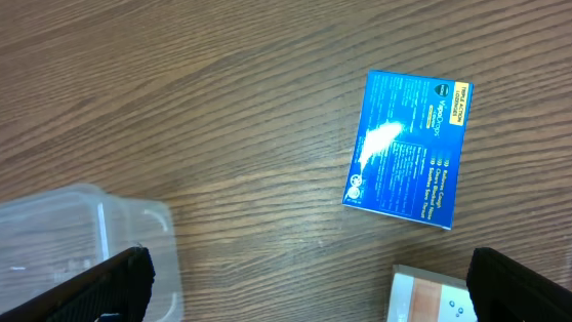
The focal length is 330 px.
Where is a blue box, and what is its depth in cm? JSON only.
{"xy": [401, 187], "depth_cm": 25.7}
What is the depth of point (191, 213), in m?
0.309
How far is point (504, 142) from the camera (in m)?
0.273
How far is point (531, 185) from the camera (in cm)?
26.4
